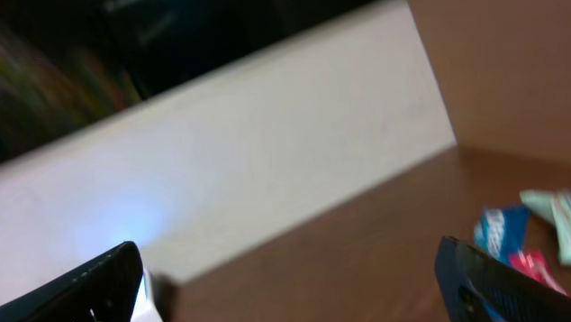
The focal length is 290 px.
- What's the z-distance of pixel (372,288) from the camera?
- Pixel (372,288) sits 41.6 centimetres from the camera.
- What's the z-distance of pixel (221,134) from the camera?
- Pixel (221,134) sits 60.3 centimetres from the camera.
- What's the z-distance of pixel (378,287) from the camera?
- Pixel (378,287) sits 41.3 centimetres from the camera.
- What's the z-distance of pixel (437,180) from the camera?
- Pixel (437,180) sits 60.2 centimetres from the camera.
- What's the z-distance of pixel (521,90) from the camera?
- Pixel (521,90) sits 50.8 centimetres from the camera.
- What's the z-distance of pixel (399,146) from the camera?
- Pixel (399,146) sits 69.2 centimetres from the camera.
